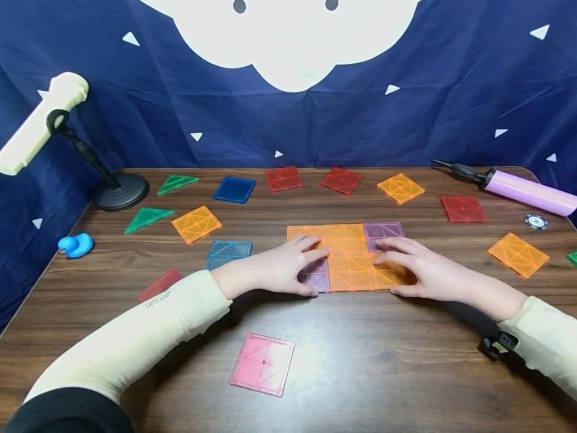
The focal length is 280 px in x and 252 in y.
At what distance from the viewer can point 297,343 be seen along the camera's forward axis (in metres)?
0.423

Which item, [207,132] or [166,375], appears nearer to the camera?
[166,375]

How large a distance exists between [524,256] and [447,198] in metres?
0.181

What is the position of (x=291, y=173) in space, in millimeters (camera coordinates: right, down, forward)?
(9, -113, 670)

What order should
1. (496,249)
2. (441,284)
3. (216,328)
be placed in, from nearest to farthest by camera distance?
(441,284)
(216,328)
(496,249)

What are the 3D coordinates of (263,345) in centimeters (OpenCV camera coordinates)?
(-3.6, 21.2, 42.3)

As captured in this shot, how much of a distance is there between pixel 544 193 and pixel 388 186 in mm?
302

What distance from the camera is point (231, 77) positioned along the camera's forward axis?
49.7 cm

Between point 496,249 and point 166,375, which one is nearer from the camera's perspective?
point 166,375

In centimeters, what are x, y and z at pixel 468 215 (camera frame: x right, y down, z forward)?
(37.0, -0.1, 55.9)

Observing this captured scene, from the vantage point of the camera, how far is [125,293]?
0.499 m

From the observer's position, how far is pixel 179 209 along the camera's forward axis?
2.014 ft

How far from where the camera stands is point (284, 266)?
420 millimetres

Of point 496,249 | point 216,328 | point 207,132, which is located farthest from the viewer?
point 207,132

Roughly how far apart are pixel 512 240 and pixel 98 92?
831mm

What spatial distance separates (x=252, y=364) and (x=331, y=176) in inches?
17.58

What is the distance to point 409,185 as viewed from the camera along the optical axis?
617mm

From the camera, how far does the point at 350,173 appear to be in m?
0.662

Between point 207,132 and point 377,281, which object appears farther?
point 207,132

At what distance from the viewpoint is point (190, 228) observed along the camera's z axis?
0.573 meters

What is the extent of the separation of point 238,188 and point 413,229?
0.387 m

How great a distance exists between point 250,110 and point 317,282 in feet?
1.244

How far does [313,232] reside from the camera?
1.798ft
